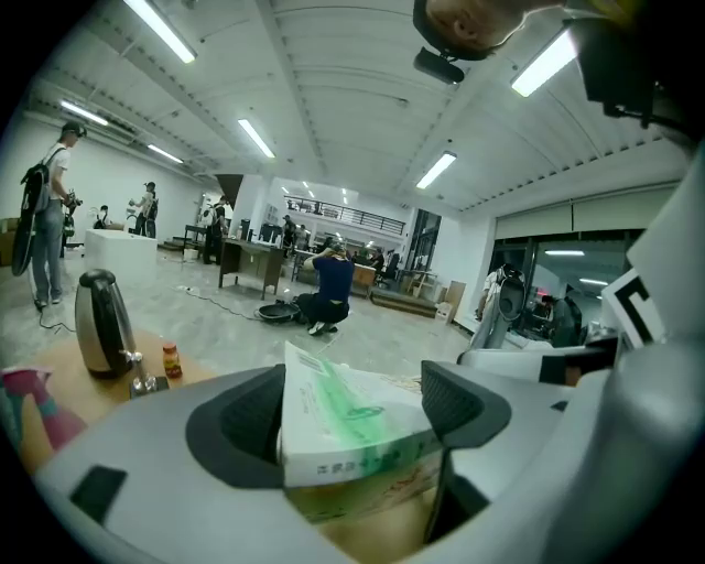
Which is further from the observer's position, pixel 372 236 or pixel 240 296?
pixel 372 236

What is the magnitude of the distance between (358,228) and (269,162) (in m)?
3.057

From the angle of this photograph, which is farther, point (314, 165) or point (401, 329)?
point (314, 165)

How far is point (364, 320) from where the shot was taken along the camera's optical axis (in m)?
2.394

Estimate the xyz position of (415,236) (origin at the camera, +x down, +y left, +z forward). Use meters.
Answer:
(-1.465, -1.948, 4.738)

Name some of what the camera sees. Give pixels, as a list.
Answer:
- book (343, 424)

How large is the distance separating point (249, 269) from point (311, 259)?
130.3cm

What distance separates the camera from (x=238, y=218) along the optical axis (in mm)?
3908

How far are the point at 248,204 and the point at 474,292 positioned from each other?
19.617 feet

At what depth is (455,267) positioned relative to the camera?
3.721 meters

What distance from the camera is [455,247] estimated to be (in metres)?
3.831

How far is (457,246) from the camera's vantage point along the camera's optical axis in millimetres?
3738

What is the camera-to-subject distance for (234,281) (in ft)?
8.215

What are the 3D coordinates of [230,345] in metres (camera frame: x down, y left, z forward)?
(0.453, 0.896, 1.030)

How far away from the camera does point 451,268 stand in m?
3.892

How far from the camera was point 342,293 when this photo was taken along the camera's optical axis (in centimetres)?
154.3

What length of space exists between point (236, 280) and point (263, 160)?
3031 millimetres

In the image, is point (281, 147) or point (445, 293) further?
point (445, 293)
